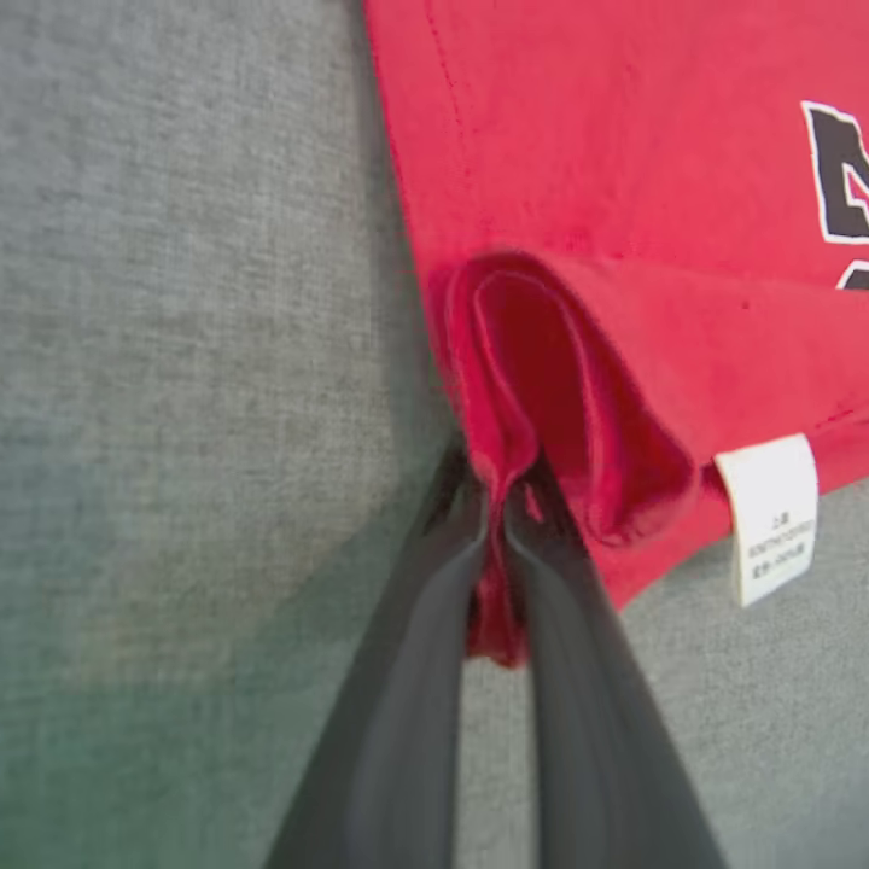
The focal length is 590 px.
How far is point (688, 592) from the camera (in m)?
0.14
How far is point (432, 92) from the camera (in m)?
0.11
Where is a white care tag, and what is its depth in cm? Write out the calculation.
Location: (770, 468)
Edges: (761, 443), (784, 583)
Size in the image = √((784 − 761)² + (583 − 443)²) = 142 px
Actual size ≈ 3.2 cm
Depth = focal length × actual size / size in the image = 590 × 3.2 / 142 = 13.3 cm
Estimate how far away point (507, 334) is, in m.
0.10
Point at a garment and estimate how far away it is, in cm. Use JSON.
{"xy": [733, 188], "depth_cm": 15.5}
